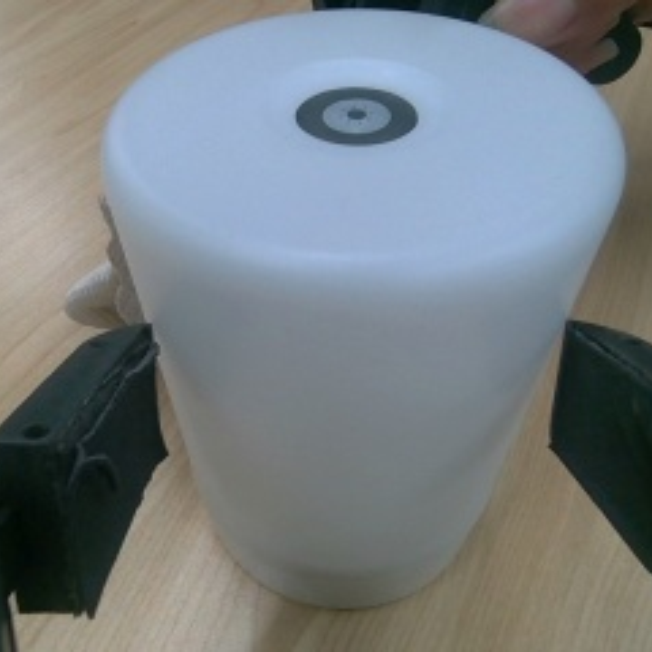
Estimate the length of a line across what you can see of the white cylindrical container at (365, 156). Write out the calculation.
Actual size ≈ 6.6 cm
Opposite edges: (106, 189), (537, 377)
Size in the image = √((537 − 106)² + (377 − 189)²) = 470 px
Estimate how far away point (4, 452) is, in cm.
6.5
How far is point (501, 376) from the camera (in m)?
0.079
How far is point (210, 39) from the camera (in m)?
0.092
